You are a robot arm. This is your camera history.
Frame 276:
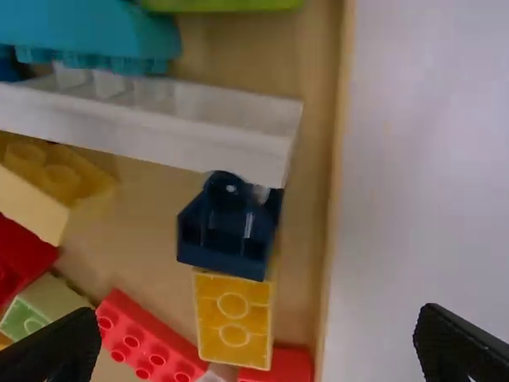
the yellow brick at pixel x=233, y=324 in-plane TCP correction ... Left by 10 mm, down by 32 mm
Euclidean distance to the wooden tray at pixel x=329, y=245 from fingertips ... 54 mm
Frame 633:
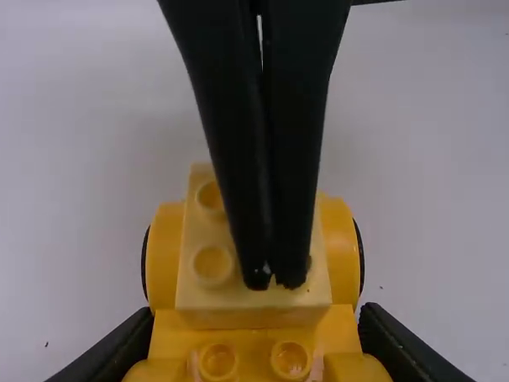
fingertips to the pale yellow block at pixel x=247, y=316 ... 27 mm
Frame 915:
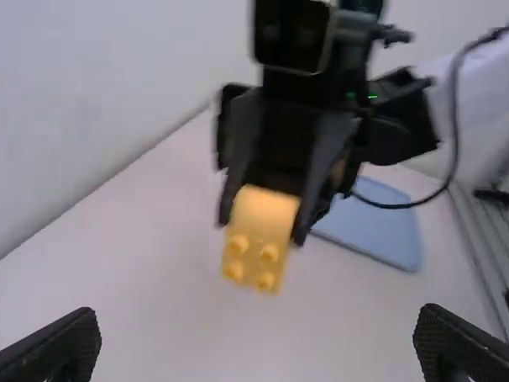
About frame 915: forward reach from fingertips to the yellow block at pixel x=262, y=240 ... 62 mm
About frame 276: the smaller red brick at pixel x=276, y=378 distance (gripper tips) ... 69 mm
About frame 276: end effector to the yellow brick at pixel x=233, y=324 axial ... 31 mm
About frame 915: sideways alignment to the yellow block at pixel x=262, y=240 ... Right by 2 mm
